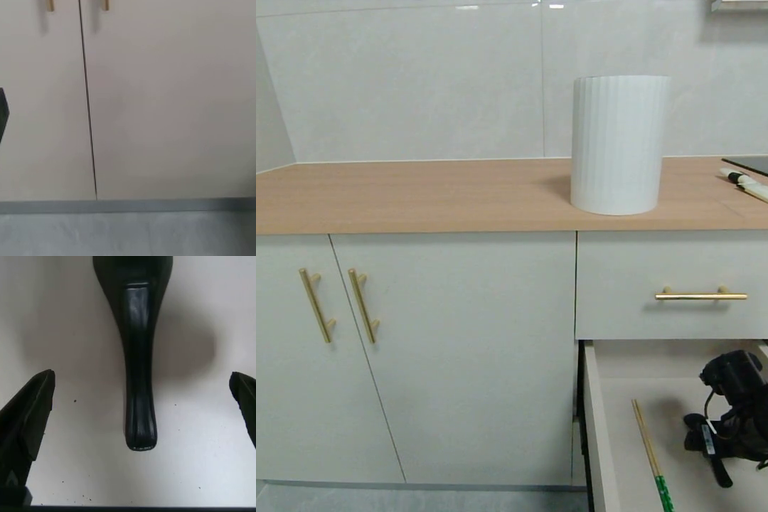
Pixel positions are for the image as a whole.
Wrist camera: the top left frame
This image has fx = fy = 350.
1. Less than 1.3 m between the lens and the cabinet doors near (81,46)? Answer yes or no.
Yes
2. distance camera point (9,165)
Roughly 0.737 m
3. How far do you reckon point (144,190) is from the cabinet doors near (81,46)?
Roughly 0.393 m
4. Find the depth of point (3,227).
Roughly 0.889 m
5. Determine whether point (247,47) is located at a distance greater than 0.2 m from the camera. Answer yes or no.
Yes
6. How far is point (9,165) located from point (3,227)?
Roughly 0.241 m
7. Is point (181,218) or is point (84,110) the farther one from the camera?
Point (181,218)
